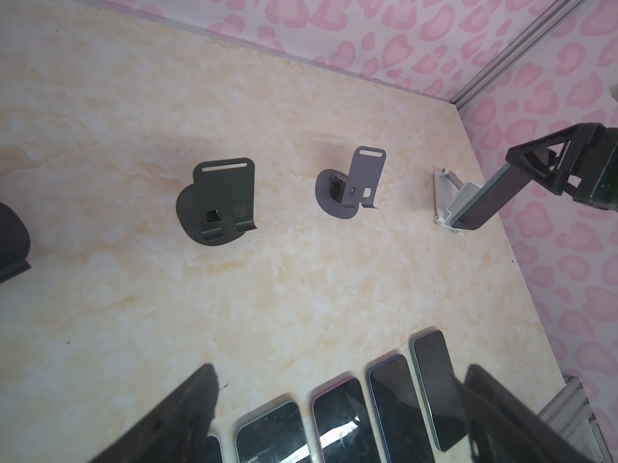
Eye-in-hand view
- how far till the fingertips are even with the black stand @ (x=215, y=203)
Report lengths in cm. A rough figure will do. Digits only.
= 19
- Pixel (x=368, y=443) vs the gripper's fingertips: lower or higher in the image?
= lower
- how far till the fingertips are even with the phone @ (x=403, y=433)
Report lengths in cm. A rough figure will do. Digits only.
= 14
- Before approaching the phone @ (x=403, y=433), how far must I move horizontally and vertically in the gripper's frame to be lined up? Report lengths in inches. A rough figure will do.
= right by 4; down by 12
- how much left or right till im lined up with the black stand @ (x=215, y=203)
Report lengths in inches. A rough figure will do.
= left by 5
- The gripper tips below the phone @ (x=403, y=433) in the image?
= no
